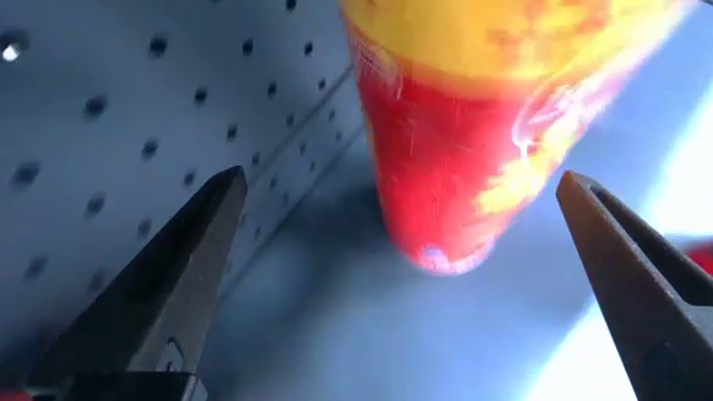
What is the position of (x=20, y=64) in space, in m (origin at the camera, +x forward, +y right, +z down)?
(0.095, -0.078, -0.032)

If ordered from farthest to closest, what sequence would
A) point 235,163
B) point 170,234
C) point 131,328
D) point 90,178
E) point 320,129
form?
1. point 320,129
2. point 235,163
3. point 90,178
4. point 170,234
5. point 131,328

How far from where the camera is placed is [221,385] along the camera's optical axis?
0.222 meters

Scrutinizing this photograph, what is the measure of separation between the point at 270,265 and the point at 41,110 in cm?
15.6

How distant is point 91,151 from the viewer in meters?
0.121

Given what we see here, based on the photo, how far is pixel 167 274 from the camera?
86mm

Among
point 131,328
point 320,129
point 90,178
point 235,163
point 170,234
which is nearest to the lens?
point 131,328

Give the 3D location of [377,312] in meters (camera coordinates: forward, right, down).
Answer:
(0.231, 0.013, 0.065)

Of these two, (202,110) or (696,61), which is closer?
(202,110)

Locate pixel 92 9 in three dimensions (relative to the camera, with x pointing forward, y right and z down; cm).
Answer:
(10.0, -6.5, -4.7)

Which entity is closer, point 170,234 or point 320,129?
point 170,234

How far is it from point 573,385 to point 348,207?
159 millimetres

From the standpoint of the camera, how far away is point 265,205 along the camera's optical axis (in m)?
0.219

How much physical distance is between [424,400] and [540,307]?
8.1cm

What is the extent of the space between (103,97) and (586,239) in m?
0.141

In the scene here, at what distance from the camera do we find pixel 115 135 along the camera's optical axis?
0.125m

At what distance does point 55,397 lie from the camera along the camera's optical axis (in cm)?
6.4

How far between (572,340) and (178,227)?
0.206 m

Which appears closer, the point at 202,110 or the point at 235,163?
the point at 202,110

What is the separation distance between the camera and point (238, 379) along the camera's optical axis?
8.80 inches

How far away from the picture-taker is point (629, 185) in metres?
0.233

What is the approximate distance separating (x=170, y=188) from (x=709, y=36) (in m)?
0.359

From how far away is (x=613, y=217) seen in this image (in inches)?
3.84
